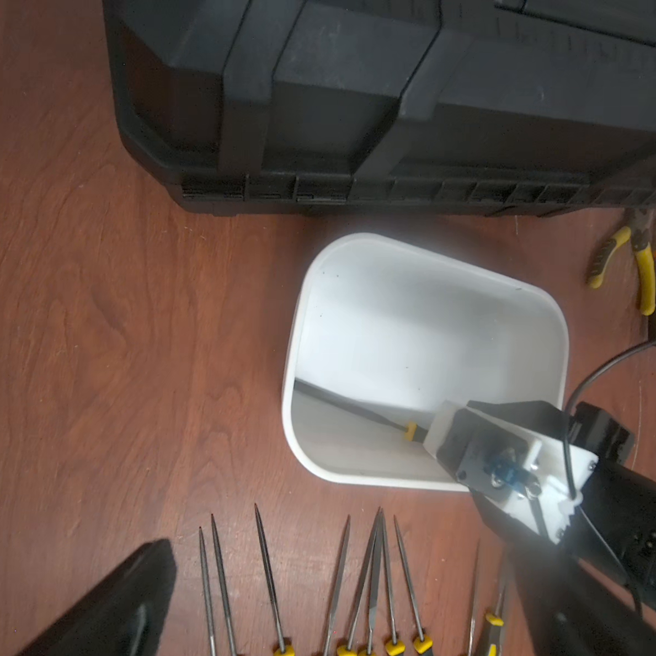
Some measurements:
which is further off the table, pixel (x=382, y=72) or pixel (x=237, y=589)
pixel (x=382, y=72)
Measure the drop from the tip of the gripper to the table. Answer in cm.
21.8
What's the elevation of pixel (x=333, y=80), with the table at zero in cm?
17.0
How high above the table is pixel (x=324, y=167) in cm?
11.7
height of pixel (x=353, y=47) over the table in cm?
17.8
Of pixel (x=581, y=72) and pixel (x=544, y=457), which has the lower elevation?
pixel (x=544, y=457)
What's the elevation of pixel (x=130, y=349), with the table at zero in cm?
0.0
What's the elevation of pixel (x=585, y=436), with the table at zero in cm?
14.8
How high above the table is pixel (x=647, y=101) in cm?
17.6
